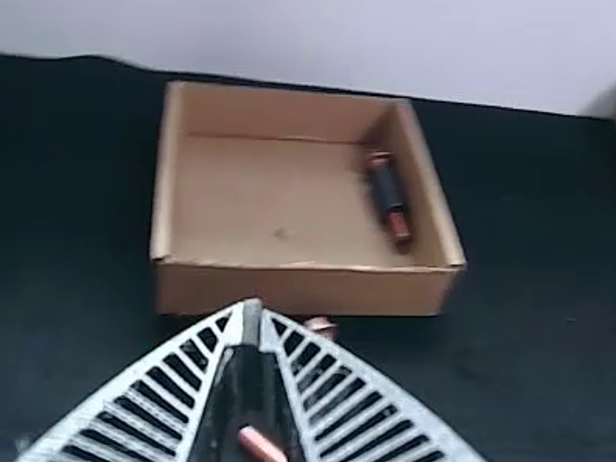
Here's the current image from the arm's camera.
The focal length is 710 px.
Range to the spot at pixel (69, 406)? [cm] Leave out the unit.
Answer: 30.2
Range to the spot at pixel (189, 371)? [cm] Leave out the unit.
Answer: 10.5
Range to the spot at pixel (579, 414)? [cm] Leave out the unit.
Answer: 36.6
